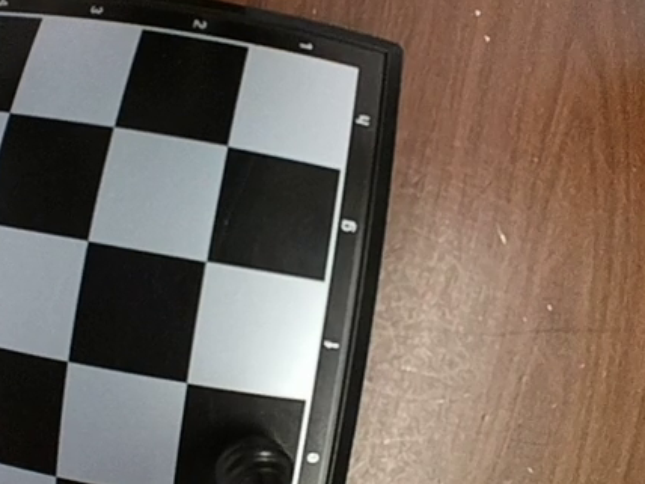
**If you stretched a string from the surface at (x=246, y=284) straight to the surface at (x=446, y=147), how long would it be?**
roughly 8.5 cm

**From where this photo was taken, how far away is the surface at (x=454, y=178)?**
roughly 16.7 cm

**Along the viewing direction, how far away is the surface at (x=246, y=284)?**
roughly 12.9 cm

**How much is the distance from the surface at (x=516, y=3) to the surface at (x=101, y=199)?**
roughly 17.7 cm

